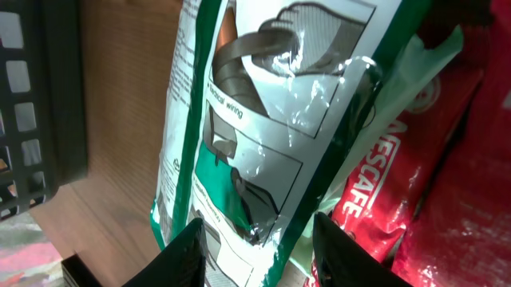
camera image wise should i go up or down to be aiming at the long green package at pixel 283,64
Up.

By how much, and which way, is the long green package at pixel 283,64 off to the side of the gripper?
9 mm to the right.

